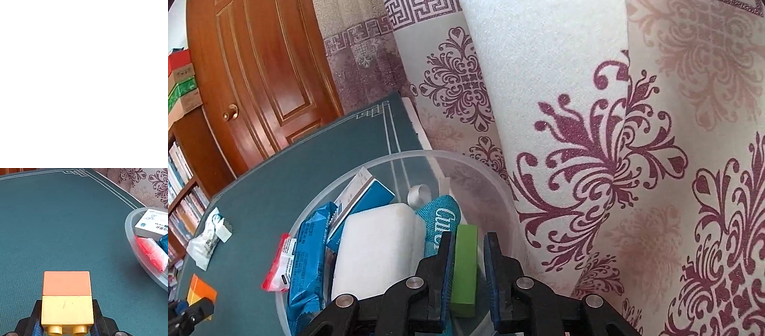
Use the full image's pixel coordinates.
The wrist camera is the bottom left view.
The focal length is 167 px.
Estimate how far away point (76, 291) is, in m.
0.10
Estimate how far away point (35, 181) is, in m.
0.42
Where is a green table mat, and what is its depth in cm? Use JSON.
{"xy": [2, 222], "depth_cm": 28.4}
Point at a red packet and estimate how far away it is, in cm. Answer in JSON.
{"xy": [152, 253], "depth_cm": 19.3}
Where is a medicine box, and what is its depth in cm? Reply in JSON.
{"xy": [161, 224], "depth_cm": 24.7}
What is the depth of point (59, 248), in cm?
25.0
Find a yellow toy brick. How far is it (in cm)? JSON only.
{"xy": [66, 311], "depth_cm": 9.6}
